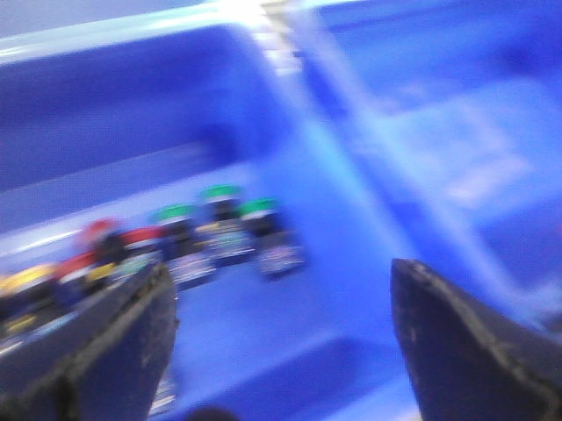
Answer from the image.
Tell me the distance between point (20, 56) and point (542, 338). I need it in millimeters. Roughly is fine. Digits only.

360

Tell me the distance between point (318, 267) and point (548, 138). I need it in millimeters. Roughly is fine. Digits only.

422

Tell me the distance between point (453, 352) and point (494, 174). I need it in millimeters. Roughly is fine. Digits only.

539

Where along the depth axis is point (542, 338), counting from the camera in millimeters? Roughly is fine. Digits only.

75

